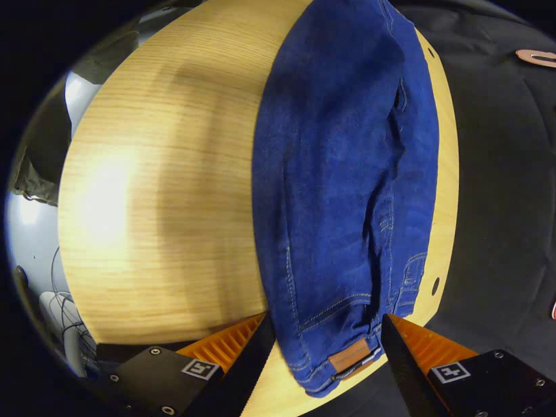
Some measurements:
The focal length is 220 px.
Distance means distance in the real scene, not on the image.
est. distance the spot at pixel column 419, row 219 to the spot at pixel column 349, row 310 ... 6.9in
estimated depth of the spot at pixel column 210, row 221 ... 4.4in
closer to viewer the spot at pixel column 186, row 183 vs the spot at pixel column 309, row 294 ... the spot at pixel column 186, row 183
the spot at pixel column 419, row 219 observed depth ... 9.5in
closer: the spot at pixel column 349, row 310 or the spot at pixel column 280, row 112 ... the spot at pixel column 280, row 112
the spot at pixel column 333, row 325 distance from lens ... 5.7in
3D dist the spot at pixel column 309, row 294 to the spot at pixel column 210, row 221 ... 3.3in
